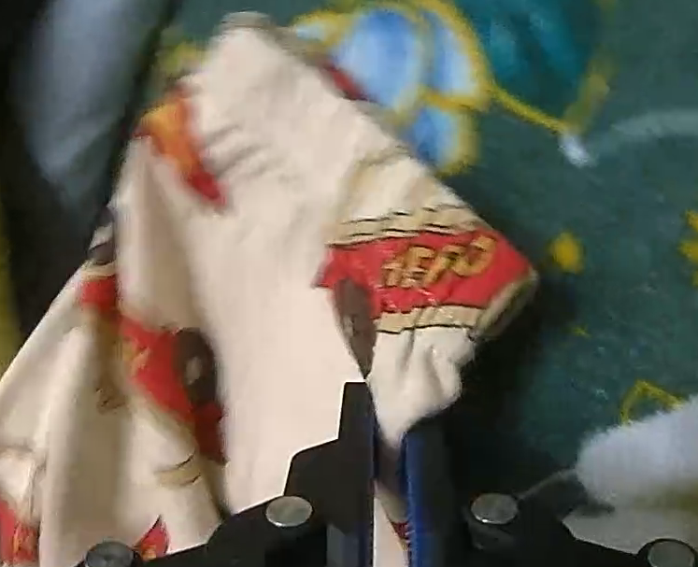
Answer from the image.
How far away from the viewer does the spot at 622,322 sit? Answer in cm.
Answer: 11.2
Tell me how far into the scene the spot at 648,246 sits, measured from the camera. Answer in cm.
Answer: 10.8
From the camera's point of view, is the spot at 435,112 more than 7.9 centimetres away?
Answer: yes
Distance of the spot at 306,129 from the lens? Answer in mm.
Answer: 150
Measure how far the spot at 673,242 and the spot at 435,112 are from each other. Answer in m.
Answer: 0.066
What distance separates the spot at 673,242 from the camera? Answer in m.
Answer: 0.104
